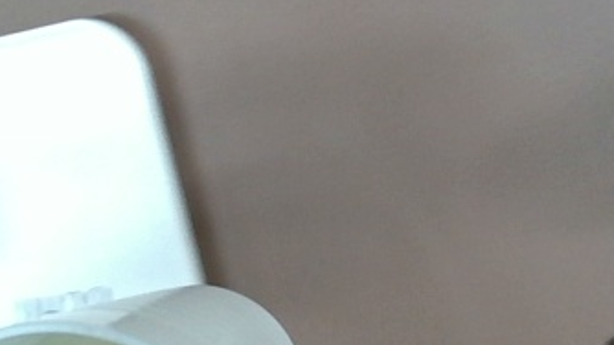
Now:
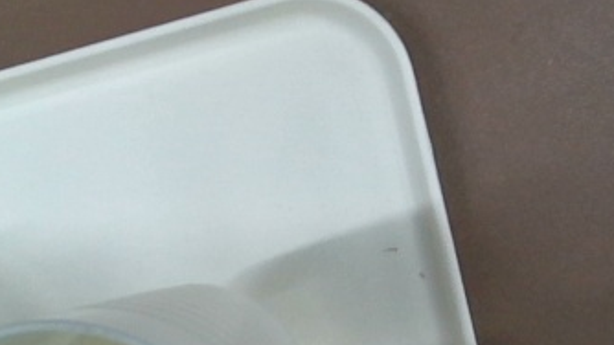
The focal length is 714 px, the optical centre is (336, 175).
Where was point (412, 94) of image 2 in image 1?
[139, 84]
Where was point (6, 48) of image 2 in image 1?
out of view
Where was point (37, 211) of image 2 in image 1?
out of view
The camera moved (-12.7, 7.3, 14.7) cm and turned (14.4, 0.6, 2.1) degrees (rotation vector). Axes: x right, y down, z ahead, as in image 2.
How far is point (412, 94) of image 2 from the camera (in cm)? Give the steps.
Match in image 1: (139, 84)
Lens distortion: small
Corrected for the turn = (139, 84) rotated by (-14.4, -0.6, -2.1) degrees = (131, 272)
Disparity in x = 131 − 412 = -281 px
Pixels from centre = 131 − 336 = -205 px
Depth = (focal length × move right − pixels from centre × move ahead) ÷ disparity = (714 × (-12.7) − (-205) × 14.7) ÷ (-281) = (-9067.8 − (-3013.5)) ÷ (-281) = -6054.3 ÷ (-281) = 21.5 cm
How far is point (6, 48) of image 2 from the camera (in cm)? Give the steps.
Match in image 1: out of view, so can't triangulate
Depth by eye ≈ 24.2 cm
